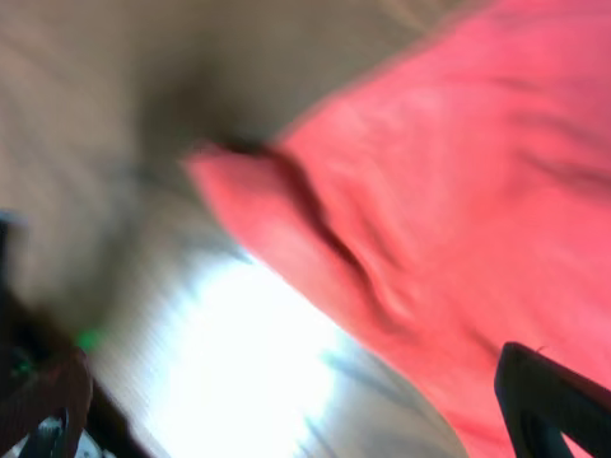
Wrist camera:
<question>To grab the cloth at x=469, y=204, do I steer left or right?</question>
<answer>It's right for the cloth at x=469, y=204.</answer>
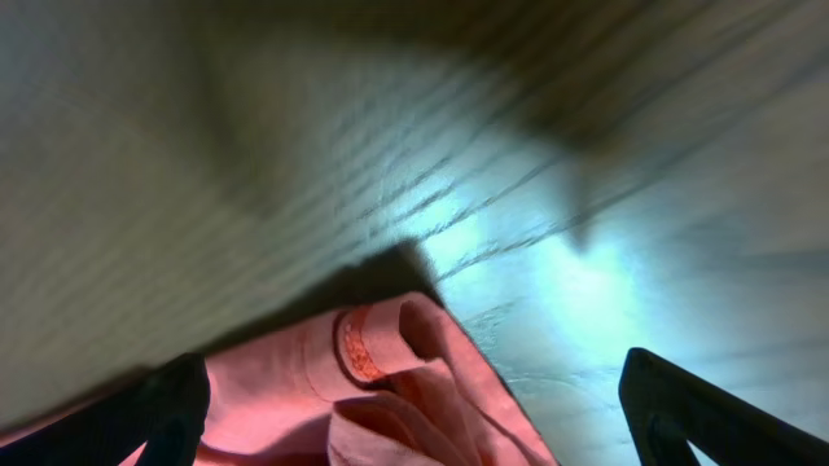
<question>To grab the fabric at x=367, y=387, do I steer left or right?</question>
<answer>It's left for the fabric at x=367, y=387.</answer>
